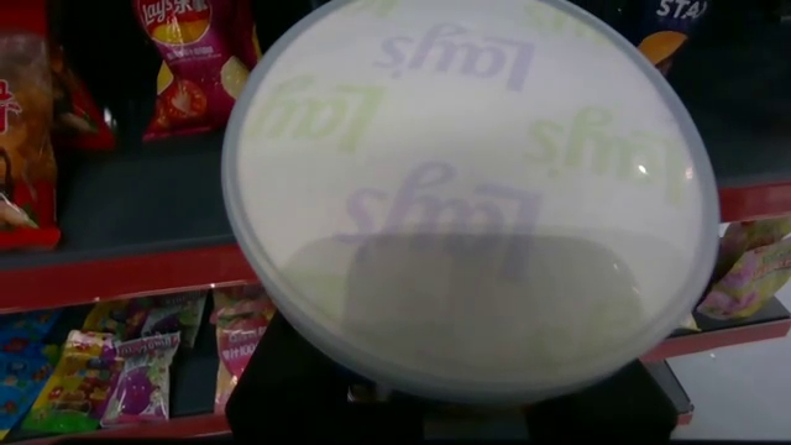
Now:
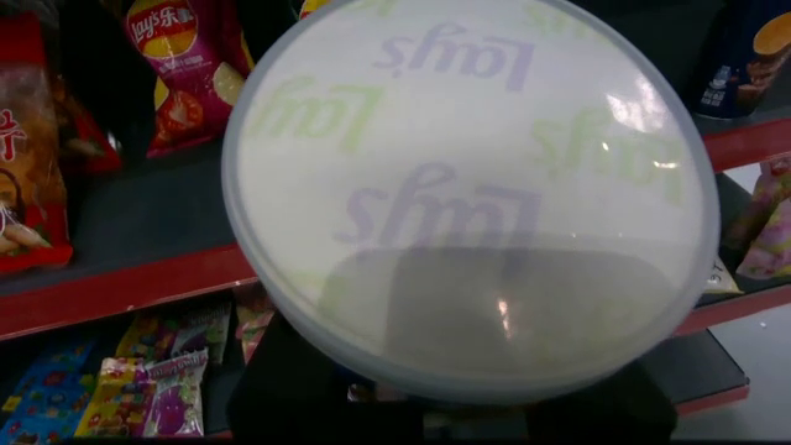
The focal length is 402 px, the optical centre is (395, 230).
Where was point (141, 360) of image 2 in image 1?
[110, 335]
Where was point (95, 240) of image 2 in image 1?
[84, 224]
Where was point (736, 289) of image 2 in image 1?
[694, 327]
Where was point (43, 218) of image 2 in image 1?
[32, 196]
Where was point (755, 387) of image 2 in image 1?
[698, 414]
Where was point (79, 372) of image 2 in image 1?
[43, 341]
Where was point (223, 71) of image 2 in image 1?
[231, 65]
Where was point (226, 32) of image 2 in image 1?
[239, 24]
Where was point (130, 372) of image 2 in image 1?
[97, 347]
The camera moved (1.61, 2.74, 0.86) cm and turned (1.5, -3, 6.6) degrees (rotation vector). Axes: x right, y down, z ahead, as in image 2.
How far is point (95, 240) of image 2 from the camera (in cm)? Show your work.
In image 1: (84, 224)
Lens distortion: small
Corrected for the turn = (84, 224) rotated by (-1.5, 3, -6.6) degrees = (118, 268)
Parallax in y = 268 − 240 = 28 px
Pixels from centre = 268 − 230 = 38 px
Depth = (focal length × move down − pixels from centre × move ahead) ÷ parallax = (402 × 2.74 − 38 × 0.86) ÷ 28 = (1101.48 − 32.68) ÷ 28 = 1068.8 ÷ 28 = 38.2 cm
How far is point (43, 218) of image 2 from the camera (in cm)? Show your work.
In image 1: (32, 196)
Lens distortion: small
Corrected for the turn = (32, 196) rotated by (-1.5, 3, -6.6) degrees = (68, 247)
Parallax in y = 247 − 218 = 29 px
Pixels from centre = 247 − 230 = 17 px
Depth = (focal length × move down − pixels from centre × move ahead) ÷ parallax = (402 × 2.74 − 17 × 0.86) ÷ 29 = (1101.48 − 14.62) ÷ 29 = 1086.86 ÷ 29 = 37.5 cm
